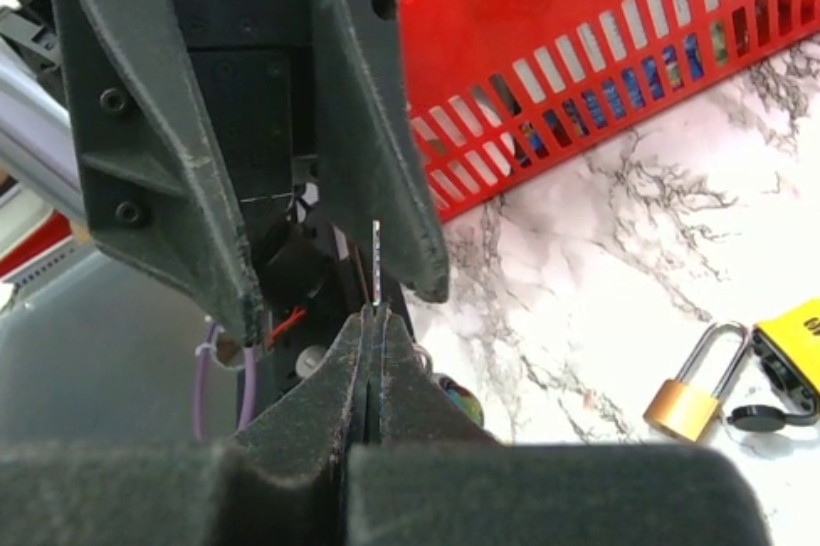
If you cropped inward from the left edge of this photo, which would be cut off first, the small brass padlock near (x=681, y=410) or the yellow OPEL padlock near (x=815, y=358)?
the small brass padlock
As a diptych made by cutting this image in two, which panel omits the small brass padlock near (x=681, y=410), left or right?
left
